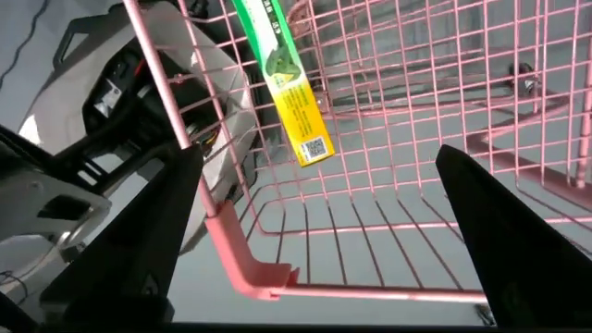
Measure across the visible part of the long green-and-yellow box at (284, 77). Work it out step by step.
True size ≈ 3.2 cm
Edge pixels: (267, 84), (304, 70)
Apparent size = sqrt((304 - 267)^2 + (84 - 70)^2) = 40 px
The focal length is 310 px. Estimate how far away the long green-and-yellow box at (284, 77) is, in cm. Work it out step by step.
Distance = focal length * true size / apparent size = 310 * 3.2 / 40 = 24.8 cm
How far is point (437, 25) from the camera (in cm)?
77.2
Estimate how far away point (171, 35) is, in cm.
67.7
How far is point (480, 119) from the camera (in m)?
0.825
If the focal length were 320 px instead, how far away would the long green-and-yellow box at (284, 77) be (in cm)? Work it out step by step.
Distance = focal length * true size / apparent size = 320 * 3.2 / 40 = 25.6 cm
